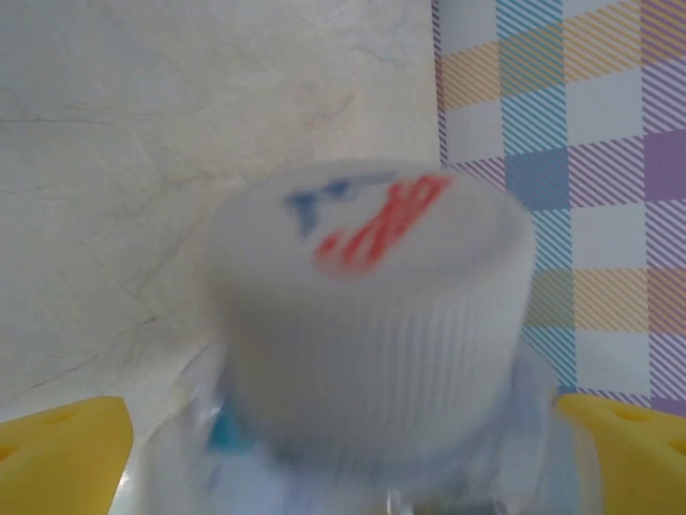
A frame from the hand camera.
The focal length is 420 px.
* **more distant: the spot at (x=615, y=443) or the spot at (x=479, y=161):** The spot at (x=479, y=161).
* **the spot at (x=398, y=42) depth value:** 517 millimetres.
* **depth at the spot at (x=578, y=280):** 603 millimetres.
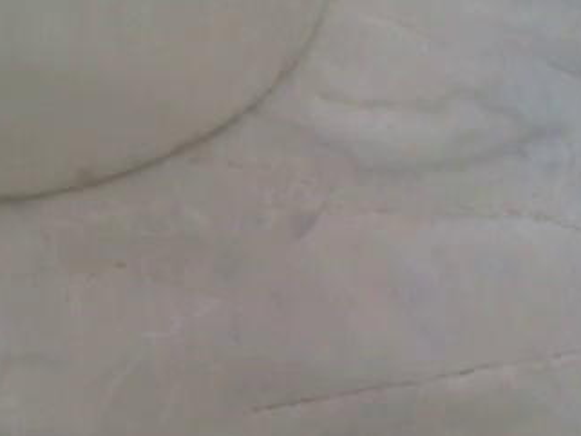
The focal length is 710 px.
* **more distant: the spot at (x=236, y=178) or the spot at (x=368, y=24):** The spot at (x=368, y=24).
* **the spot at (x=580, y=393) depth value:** 157 millimetres.
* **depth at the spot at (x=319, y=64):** 219 millimetres.
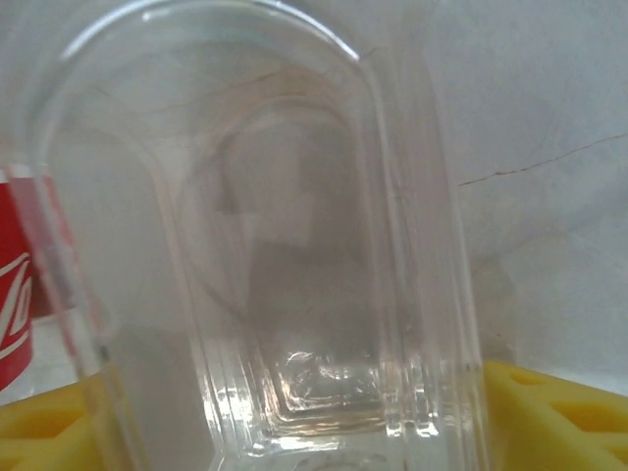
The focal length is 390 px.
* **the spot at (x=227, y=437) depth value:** 108 millimetres.
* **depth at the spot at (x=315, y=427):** 105 millimetres.
